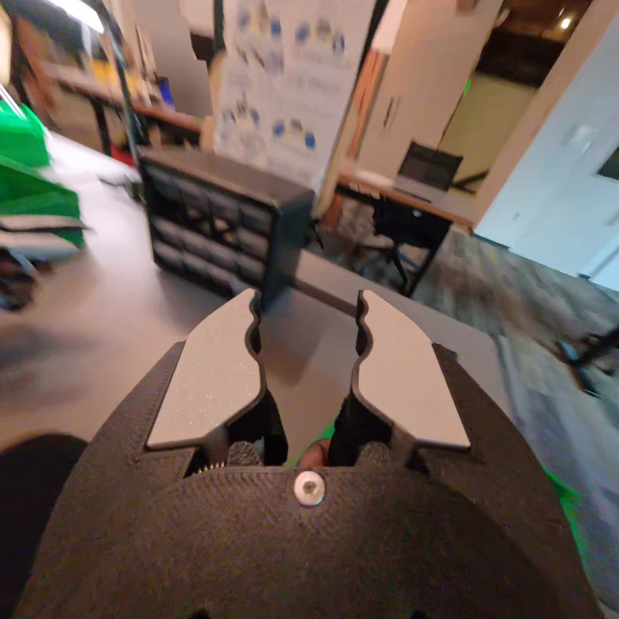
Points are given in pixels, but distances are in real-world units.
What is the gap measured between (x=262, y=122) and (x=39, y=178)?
45.1cm

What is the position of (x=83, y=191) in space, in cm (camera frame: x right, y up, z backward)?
(-62.4, 32.6, -71.7)

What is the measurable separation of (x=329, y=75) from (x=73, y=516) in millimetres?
634

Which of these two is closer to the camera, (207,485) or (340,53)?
(207,485)

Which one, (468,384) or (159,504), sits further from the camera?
(468,384)

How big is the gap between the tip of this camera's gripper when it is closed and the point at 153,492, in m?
0.107

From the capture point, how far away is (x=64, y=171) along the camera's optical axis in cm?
77.4

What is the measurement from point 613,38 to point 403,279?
3.541m

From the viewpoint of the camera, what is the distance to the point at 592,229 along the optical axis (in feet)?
11.329

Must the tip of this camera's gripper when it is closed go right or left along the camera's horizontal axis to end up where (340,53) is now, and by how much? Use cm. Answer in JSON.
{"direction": "right", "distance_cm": 5.5}

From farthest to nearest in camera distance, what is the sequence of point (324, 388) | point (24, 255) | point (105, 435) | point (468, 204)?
point (468, 204) → point (324, 388) → point (24, 255) → point (105, 435)

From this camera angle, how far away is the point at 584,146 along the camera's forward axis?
124.43 inches

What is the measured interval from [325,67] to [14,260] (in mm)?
556

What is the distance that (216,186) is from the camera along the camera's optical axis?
1.310 ft

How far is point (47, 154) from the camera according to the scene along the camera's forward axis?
735 mm

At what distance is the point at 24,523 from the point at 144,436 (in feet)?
0.964

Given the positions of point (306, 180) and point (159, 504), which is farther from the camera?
point (306, 180)

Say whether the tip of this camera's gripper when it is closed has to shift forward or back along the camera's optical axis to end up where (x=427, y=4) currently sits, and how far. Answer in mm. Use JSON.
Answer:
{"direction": "forward", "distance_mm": 4486}

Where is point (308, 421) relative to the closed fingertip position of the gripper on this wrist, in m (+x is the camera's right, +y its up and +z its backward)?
(-0.001, -0.166, -0.222)

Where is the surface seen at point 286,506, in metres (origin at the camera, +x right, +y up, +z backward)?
(-0.004, -0.036, -0.047)

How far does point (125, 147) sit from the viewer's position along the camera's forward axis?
244.7 centimetres

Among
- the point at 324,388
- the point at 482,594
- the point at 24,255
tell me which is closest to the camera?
the point at 482,594

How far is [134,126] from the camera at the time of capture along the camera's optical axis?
87.1 cm

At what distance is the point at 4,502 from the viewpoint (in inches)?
8.85

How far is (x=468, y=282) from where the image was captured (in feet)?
8.844

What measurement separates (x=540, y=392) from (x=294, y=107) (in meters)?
2.063

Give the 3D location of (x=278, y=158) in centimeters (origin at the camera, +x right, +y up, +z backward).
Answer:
(-6.5, 31.9, -54.9)
